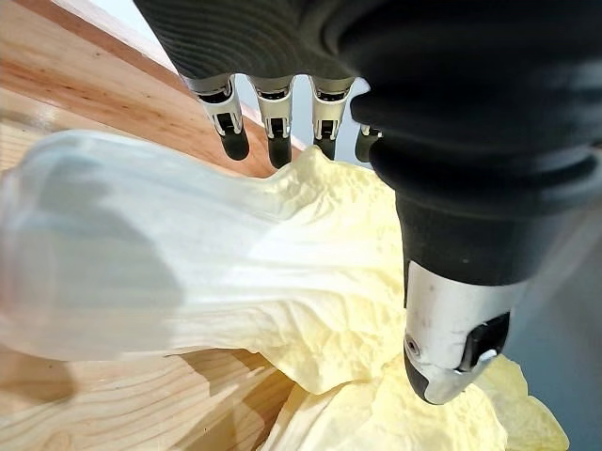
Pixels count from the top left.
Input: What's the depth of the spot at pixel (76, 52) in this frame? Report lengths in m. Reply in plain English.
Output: The spot at pixel (76, 52) sits about 0.164 metres away.
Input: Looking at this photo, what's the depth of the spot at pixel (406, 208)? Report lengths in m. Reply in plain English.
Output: The depth is 0.068 metres.
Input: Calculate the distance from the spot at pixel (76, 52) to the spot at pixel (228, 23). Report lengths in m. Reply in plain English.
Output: Around 0.161 metres, point to point.
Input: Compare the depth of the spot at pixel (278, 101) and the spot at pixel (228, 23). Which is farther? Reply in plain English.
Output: Looks like the spot at pixel (278, 101).
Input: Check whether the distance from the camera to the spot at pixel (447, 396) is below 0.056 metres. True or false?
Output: False
